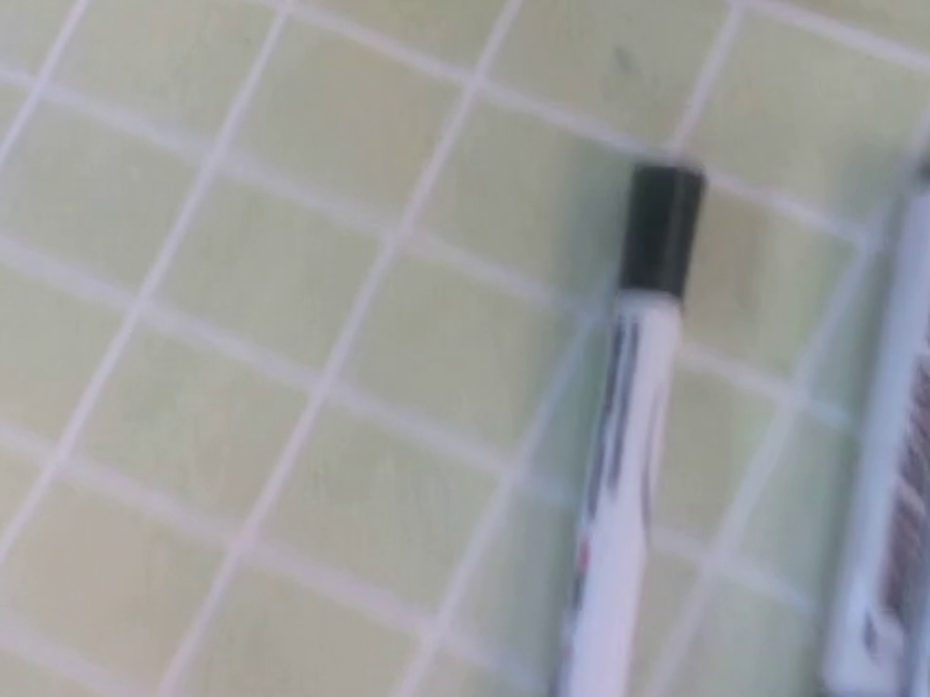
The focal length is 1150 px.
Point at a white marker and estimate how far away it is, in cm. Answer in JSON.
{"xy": [624, 458], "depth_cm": 25.0}
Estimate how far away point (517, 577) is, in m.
0.250
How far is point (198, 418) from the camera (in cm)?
26.3
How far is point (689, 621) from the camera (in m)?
0.245
